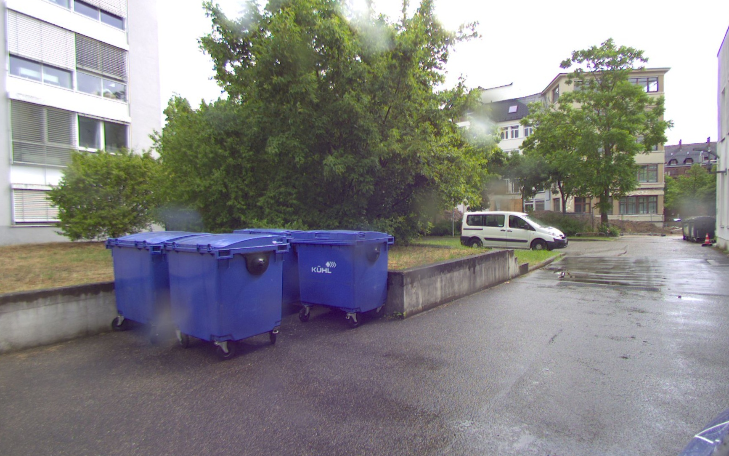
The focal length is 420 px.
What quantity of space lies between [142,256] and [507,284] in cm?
773

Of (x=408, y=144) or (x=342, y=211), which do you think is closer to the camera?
(x=408, y=144)

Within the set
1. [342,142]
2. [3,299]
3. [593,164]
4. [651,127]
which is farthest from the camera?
[593,164]

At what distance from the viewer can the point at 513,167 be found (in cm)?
3436

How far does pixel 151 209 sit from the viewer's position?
1409 cm

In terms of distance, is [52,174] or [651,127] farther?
[651,127]

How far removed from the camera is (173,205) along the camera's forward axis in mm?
10978

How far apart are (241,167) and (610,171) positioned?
31604mm

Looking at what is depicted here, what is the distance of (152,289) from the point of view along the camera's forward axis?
5195mm

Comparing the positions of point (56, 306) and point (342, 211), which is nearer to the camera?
point (56, 306)

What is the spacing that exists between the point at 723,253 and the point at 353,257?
1687cm

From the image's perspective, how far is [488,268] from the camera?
935 centimetres

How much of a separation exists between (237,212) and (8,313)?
18.3 ft

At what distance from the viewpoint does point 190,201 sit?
34.9 ft

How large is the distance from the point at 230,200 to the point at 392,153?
13.1 ft

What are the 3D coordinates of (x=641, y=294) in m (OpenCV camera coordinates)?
(5.66, 1.29, 8.40)

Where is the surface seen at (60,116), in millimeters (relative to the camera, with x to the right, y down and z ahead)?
(-12237, -4313, 17109)

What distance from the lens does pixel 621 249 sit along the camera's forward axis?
18962 mm

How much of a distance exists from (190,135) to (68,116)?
389 inches

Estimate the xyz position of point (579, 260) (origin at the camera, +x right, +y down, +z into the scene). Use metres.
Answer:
(7.98, 1.15, 15.30)

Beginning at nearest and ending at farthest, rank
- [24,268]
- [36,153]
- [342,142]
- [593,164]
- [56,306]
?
[56,306]
[24,268]
[342,142]
[36,153]
[593,164]

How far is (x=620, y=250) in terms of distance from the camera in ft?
61.5

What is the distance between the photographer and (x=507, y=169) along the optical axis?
112 feet
